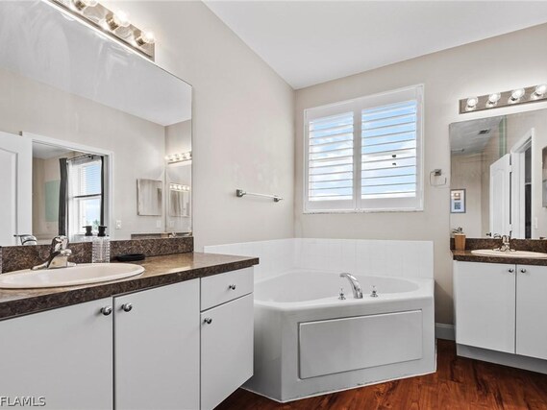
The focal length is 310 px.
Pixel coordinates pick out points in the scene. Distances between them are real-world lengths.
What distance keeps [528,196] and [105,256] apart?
3.02m

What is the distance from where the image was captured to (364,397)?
185 cm

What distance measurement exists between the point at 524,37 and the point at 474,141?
90 centimetres

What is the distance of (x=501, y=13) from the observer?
7.51ft

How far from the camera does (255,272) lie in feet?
9.05

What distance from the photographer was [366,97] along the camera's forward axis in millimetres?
3160

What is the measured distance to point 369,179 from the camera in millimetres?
3134

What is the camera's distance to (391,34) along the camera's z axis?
2.55 m

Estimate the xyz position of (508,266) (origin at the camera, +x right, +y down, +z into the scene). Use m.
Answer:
(1.64, 0.43, 2.10)

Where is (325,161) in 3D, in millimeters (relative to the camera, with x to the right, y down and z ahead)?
(578, -480, 3401)

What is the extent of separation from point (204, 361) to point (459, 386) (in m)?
1.67

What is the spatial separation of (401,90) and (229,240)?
7.21ft

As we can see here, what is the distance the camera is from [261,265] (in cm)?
287

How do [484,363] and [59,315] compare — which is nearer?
[59,315]

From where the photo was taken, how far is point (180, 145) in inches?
80.3

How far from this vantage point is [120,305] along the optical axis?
106cm

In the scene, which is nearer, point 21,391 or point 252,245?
point 21,391

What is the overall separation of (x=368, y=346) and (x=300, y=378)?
50cm

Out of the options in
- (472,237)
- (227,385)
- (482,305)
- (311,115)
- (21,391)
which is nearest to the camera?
(21,391)

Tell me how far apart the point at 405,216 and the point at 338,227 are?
2.22 ft

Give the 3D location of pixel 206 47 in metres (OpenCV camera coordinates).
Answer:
(-0.50, -1.17, 2.30)

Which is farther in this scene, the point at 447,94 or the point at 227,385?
the point at 447,94

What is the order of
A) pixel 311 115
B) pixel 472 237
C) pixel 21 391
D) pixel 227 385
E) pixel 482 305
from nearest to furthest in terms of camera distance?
pixel 21 391
pixel 227 385
pixel 482 305
pixel 472 237
pixel 311 115
